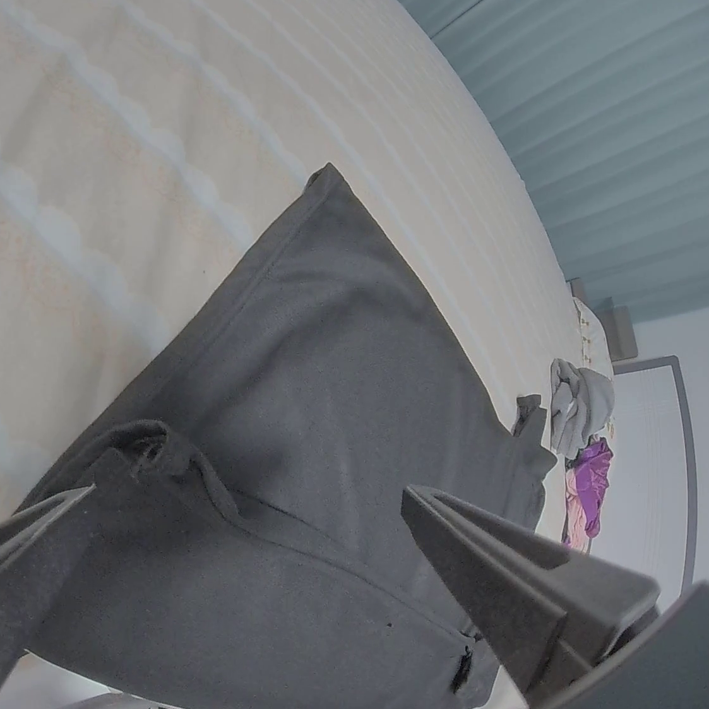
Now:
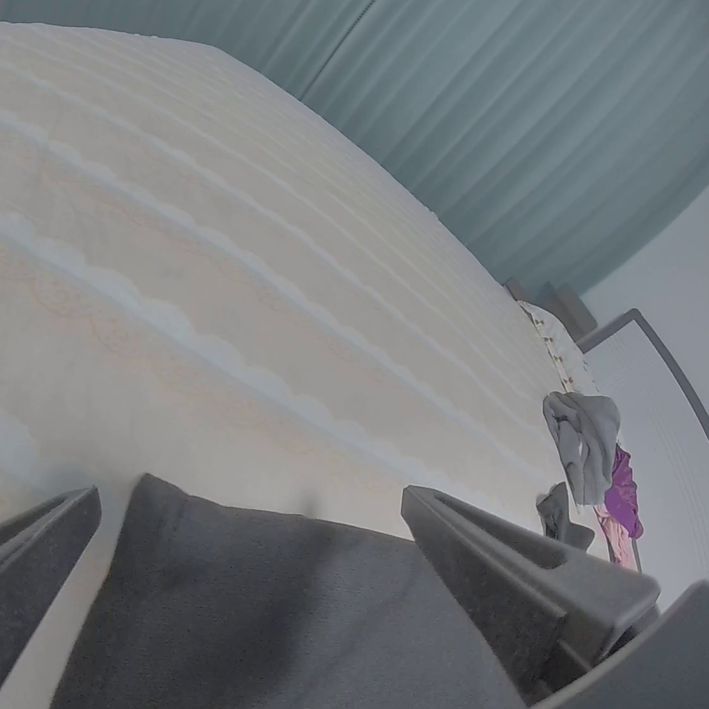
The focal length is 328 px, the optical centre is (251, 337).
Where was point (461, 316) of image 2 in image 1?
[505, 248]
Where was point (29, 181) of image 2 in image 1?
[266, 37]
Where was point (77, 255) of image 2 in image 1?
[293, 82]
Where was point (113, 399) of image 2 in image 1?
[308, 142]
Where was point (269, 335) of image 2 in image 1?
[376, 161]
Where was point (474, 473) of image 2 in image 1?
[474, 317]
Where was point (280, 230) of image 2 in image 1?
[392, 120]
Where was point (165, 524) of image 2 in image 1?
[324, 190]
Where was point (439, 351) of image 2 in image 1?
[475, 245]
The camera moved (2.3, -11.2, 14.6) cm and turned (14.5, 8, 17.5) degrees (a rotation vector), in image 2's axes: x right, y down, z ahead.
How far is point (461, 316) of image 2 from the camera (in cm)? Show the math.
Match in image 1: (505, 248)
Lens distortion: too large to triangulate
Depth ≈ 42.7 cm
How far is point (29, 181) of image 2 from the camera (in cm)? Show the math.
Match in image 1: (266, 37)
Lens distortion: too large to triangulate
Depth ≈ 14.5 cm
